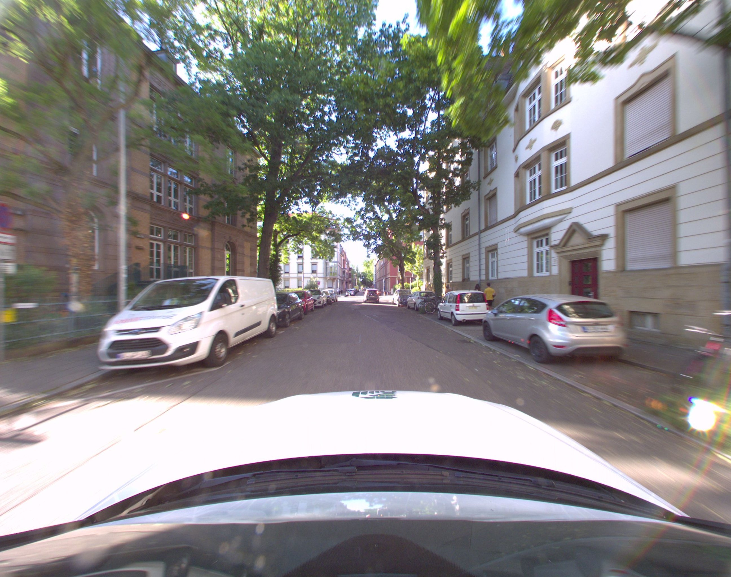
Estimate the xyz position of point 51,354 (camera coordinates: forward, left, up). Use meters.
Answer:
(6.22, 7.25, -1.53)

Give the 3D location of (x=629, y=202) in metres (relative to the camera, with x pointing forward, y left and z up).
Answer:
(7.76, -7.33, 2.37)

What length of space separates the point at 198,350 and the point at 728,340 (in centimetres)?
794

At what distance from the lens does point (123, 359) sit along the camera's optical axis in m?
4.78

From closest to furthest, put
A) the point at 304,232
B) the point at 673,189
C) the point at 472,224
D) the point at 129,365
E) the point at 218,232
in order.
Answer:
the point at 129,365
the point at 673,189
the point at 472,224
the point at 218,232
the point at 304,232

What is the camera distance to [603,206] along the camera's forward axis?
8558 mm

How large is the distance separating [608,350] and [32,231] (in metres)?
19.7

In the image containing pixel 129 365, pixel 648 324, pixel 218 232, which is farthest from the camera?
pixel 218 232

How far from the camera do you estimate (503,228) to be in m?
14.6

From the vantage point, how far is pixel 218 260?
873 inches

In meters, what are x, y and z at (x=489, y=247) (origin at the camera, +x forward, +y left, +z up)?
(16.22, -7.06, 2.31)

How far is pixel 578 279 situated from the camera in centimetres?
995

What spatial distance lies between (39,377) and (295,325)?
7322 millimetres

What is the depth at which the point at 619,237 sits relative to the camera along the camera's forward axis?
8048 mm

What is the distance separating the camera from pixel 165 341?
489 centimetres

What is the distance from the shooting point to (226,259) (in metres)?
24.2

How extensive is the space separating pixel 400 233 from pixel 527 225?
1861cm

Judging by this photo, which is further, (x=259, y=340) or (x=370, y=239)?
(x=370, y=239)

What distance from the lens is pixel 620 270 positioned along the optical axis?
7998mm

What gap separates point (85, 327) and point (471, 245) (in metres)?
19.4

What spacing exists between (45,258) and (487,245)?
2139 centimetres

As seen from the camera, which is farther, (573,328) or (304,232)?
(304,232)

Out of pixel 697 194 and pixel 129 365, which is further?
pixel 697 194
